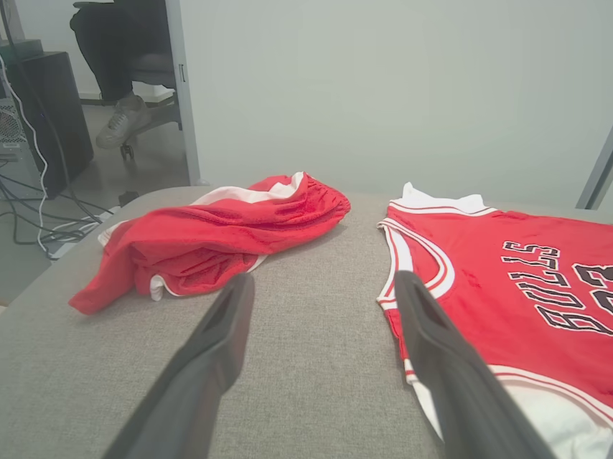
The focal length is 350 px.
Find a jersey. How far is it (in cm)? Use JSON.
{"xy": [573, 305], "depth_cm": 33.5}
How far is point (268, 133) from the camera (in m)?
0.823
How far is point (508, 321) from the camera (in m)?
0.311
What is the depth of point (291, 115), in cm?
79.7
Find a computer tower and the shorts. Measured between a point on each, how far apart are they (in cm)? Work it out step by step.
Computer tower: pixel (15, 120), depth ≈ 111.2 cm
Shorts: pixel (215, 242), depth ≈ 31.1 cm
Offset across the image ≈ 102.6 cm
Depth offset = 111.2 - 31.1 = 80.1 cm
Total distance = √(offset across the image² + depth offset²) = √(102.6² + 80.1²) = 130.2 cm
